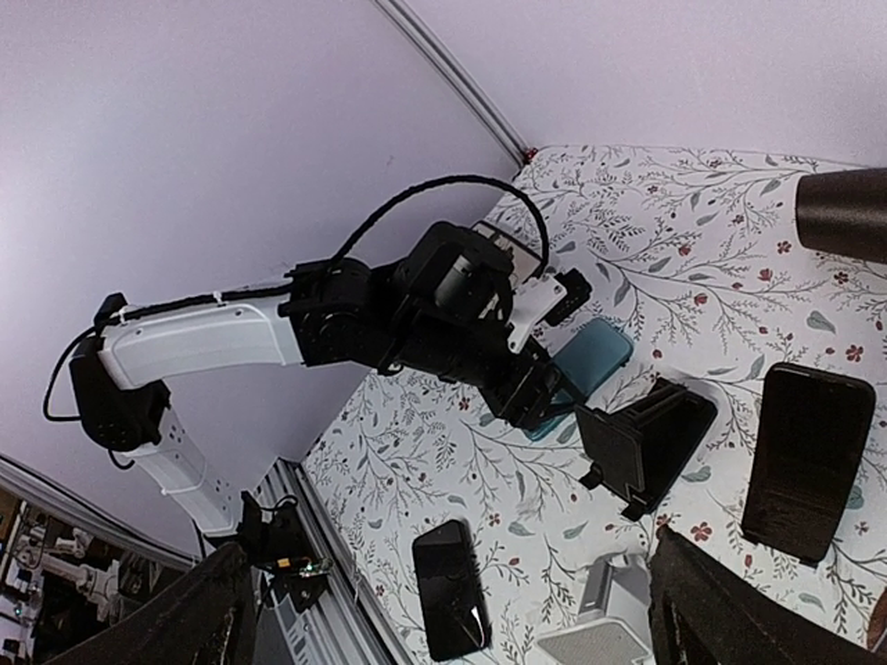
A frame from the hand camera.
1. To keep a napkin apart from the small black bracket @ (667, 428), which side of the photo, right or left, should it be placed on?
left
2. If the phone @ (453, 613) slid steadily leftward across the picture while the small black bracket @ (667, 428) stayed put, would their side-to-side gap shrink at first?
no
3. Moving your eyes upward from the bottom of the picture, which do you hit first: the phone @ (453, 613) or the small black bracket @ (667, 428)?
the phone
